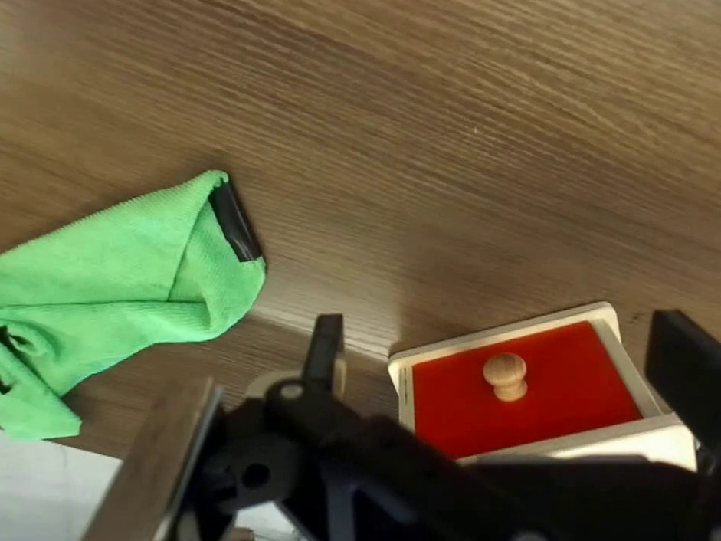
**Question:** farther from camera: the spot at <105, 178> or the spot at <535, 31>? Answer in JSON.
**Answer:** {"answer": "spot at <105, 178>"}

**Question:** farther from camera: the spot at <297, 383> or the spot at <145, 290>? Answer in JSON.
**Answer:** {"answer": "spot at <145, 290>"}

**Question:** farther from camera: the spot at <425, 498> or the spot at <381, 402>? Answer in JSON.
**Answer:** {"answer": "spot at <381, 402>"}

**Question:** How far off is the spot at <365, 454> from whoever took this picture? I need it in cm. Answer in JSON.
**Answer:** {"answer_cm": 8.8}

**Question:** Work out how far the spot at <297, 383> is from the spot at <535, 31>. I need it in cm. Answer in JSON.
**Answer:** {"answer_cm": 24.4}

